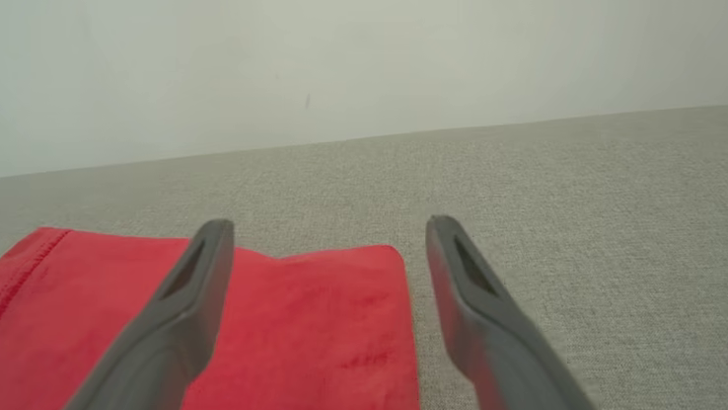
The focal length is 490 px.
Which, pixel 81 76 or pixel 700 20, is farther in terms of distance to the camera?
pixel 81 76

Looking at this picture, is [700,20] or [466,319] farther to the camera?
[700,20]

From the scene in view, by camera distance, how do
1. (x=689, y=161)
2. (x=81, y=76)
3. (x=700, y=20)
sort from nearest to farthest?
(x=689, y=161), (x=700, y=20), (x=81, y=76)

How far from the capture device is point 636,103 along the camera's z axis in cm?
60.2

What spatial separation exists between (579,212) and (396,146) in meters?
0.18

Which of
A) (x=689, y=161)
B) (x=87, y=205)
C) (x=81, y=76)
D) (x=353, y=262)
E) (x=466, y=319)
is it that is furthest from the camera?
(x=81, y=76)

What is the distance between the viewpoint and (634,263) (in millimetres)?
263

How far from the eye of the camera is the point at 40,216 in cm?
39.8

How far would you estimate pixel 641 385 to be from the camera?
0.20 m

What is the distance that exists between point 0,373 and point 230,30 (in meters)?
0.49

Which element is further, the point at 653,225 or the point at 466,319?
the point at 653,225

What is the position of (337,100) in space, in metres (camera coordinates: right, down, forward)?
(-0.035, -0.136, 0.629)

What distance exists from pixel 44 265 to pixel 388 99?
46.2cm

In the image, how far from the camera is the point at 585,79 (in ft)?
1.95

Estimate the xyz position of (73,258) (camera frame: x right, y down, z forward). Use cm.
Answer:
(-15.0, 2.7, 24.2)

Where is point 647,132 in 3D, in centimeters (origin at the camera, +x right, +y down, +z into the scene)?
(23.6, -6.0, 40.9)

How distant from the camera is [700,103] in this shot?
23.47 inches

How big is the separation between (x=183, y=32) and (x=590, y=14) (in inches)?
19.10

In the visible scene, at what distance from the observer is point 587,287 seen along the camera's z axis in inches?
9.88

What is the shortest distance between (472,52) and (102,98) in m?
0.49

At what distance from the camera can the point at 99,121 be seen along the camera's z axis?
0.66 meters

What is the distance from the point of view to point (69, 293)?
223 millimetres

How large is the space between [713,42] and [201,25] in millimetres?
607
